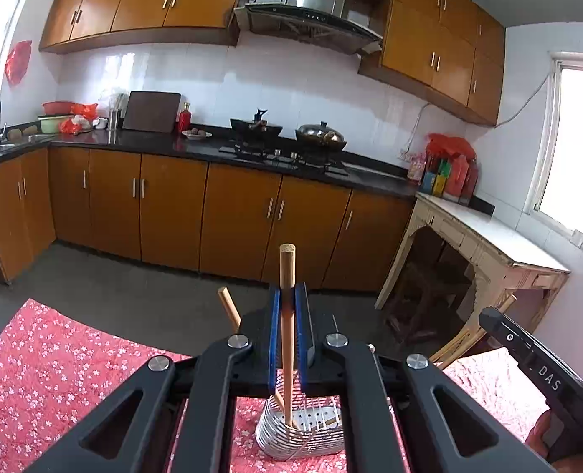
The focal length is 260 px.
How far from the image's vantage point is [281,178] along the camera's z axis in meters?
1.265

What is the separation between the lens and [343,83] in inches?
61.65

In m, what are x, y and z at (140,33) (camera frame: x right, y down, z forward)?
(-0.956, -1.269, 1.023)

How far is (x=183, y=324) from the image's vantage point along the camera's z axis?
113.9 centimetres

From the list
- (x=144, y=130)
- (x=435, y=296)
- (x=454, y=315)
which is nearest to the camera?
(x=435, y=296)

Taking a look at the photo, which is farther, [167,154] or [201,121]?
[201,121]

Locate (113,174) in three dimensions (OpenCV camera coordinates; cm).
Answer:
(-97.4, -33.2, 113.7)

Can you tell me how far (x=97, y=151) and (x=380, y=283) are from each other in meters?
1.938

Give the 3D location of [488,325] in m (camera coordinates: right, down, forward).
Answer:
(0.158, 0.073, 0.153)

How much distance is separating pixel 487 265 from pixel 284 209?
1.002 meters

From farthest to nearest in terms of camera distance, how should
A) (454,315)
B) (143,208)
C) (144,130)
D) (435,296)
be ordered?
1. (144,130)
2. (454,315)
3. (143,208)
4. (435,296)

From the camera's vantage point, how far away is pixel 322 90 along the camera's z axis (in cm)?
158.0

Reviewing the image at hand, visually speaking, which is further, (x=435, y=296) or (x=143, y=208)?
(x=143, y=208)

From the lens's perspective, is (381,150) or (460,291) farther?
(381,150)

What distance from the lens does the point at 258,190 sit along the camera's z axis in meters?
1.279

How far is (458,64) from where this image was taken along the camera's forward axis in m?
1.192

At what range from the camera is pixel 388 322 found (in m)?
1.461

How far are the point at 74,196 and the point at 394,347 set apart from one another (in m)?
2.101

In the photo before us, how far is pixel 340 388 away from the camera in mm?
66

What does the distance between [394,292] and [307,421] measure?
142.9 cm

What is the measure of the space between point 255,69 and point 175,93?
0.582 metres

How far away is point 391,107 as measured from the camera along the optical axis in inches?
65.51

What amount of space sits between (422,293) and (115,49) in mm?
2666
